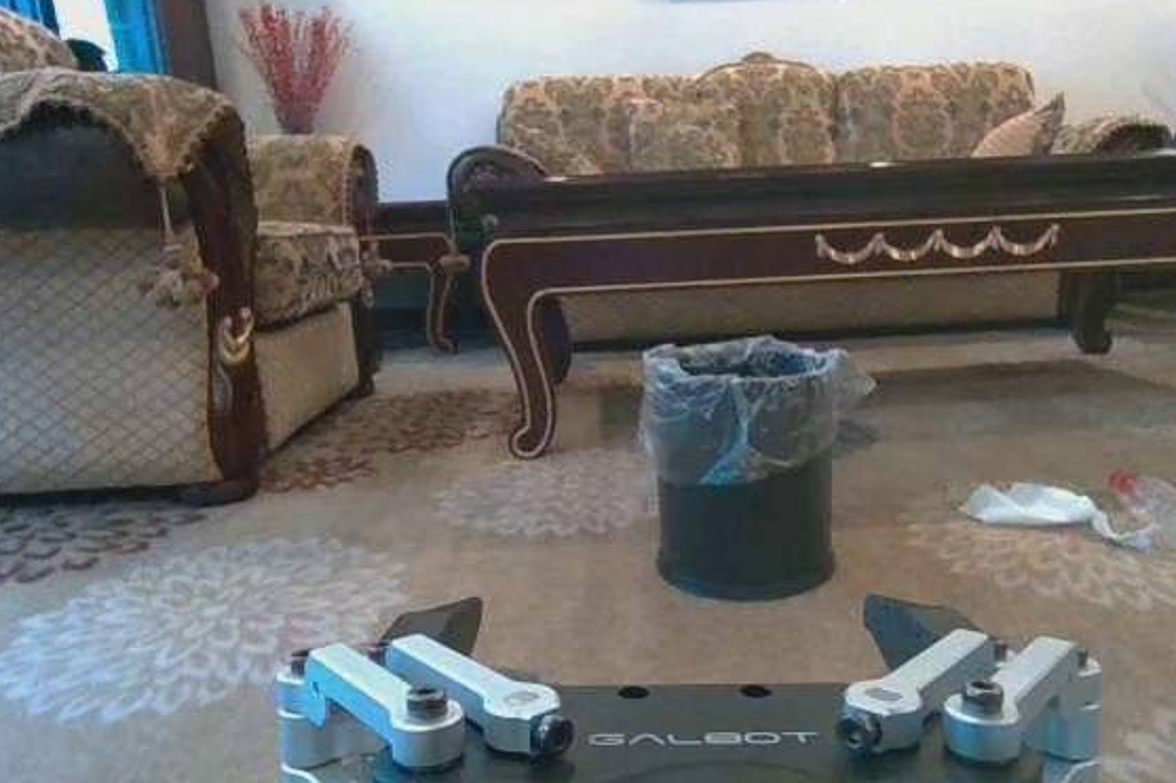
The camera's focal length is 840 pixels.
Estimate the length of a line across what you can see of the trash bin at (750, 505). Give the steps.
Physical size ≈ 34.1 cm
Edges: (744, 597), (761, 338)
Size in pixels = √((761 − 744)² + (597 − 338)²) = 260 px
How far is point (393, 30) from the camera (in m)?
3.320
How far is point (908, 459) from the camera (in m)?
1.478
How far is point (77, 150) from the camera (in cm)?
110.6
